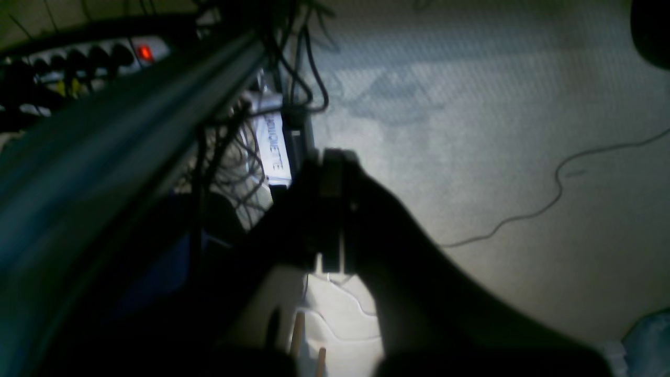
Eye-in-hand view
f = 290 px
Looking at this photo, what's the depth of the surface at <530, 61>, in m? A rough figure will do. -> 0.43 meters
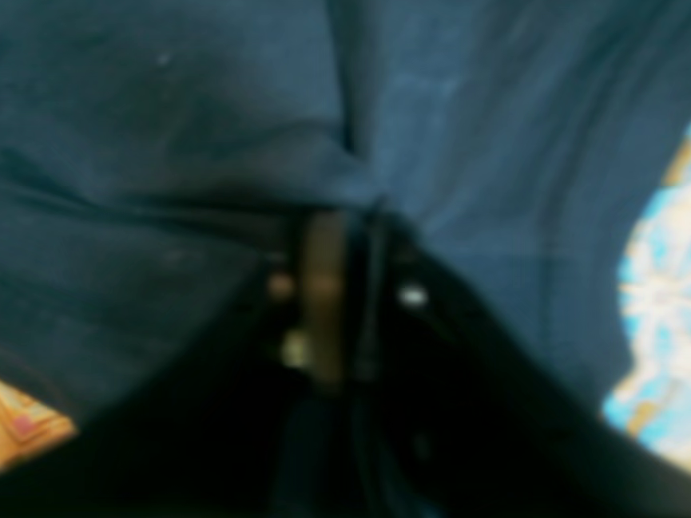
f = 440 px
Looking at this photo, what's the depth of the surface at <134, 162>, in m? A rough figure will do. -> 0.12 meters
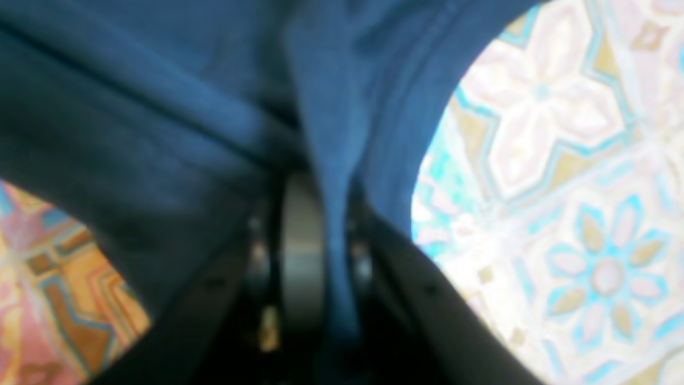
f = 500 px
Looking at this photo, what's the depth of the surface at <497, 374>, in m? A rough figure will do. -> 0.06 meters
